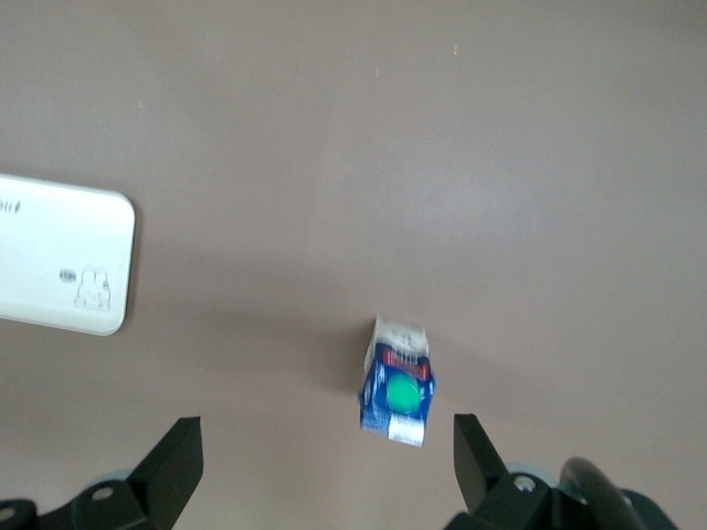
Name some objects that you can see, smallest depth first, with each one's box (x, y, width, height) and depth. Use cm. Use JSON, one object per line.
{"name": "small blue carton", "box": [359, 316, 76, 130], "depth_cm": 41.2}
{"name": "white plastic case", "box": [0, 173, 136, 162], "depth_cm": 65.7}

